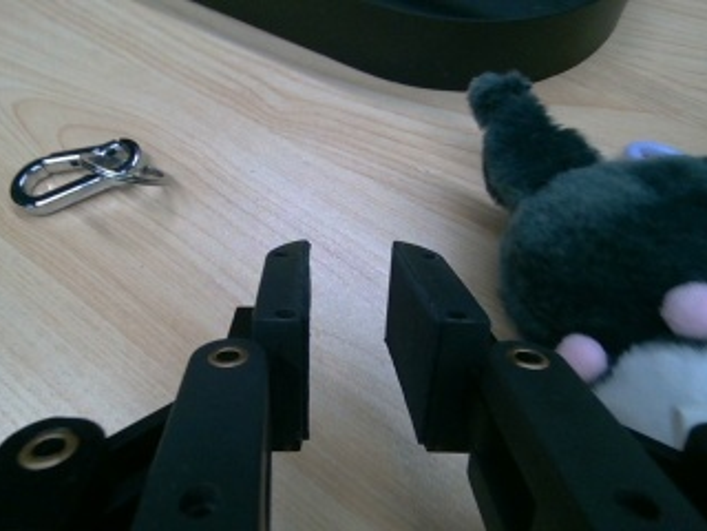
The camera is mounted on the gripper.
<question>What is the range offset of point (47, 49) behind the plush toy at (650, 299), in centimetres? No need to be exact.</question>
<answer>11 cm farther.</answer>
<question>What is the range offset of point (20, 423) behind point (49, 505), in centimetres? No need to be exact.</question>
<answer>8 cm farther.</answer>
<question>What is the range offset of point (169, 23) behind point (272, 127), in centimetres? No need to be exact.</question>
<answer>3 cm farther.</answer>
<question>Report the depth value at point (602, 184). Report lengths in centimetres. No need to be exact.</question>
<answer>It's about 11 cm away.</answer>
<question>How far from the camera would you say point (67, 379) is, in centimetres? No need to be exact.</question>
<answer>Roughly 13 cm from the viewpoint.</answer>
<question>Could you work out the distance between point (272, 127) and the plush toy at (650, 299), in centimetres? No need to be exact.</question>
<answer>Approximately 14 cm.</answer>
